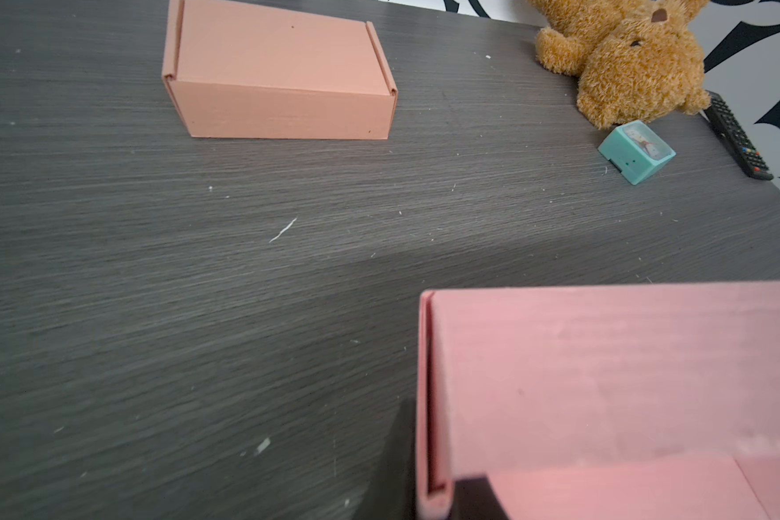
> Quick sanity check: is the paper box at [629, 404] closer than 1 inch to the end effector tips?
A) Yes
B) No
B)
